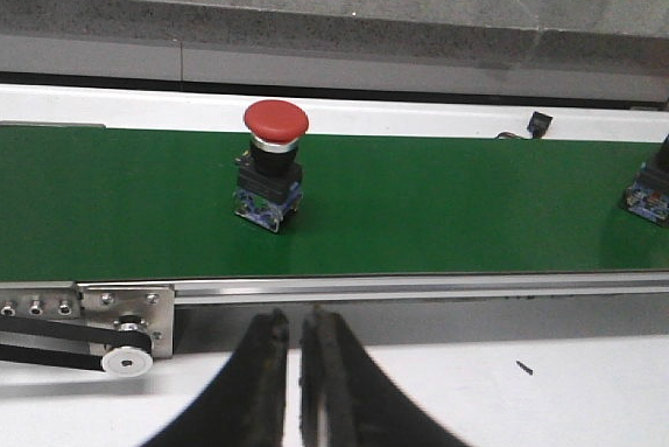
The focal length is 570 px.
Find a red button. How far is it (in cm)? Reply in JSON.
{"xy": [276, 121], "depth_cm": 32.6}
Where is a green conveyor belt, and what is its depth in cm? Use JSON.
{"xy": [69, 203], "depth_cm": 36.5}
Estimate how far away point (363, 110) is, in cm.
63.6
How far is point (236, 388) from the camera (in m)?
0.08
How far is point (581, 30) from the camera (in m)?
0.62
